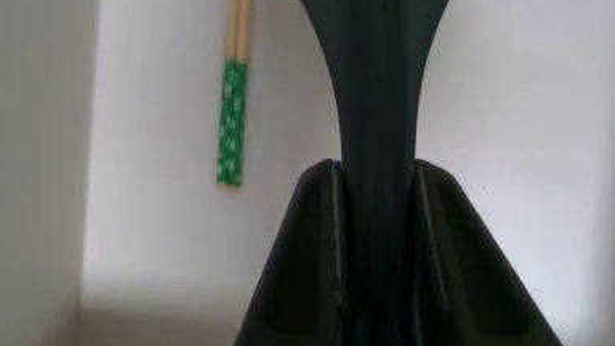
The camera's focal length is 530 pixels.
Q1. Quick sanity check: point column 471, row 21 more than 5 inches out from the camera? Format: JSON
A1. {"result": true}

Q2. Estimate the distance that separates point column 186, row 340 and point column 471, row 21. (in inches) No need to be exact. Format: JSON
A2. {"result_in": 9}

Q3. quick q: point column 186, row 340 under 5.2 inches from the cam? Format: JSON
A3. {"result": false}

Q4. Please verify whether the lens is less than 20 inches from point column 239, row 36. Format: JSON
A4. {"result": true}

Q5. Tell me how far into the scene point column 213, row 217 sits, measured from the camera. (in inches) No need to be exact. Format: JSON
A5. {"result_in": 11}

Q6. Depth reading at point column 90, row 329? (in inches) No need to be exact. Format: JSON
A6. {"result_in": 12}

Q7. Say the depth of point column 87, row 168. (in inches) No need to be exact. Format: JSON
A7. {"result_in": 11}

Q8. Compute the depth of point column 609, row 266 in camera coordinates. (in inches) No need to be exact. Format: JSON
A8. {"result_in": 10}

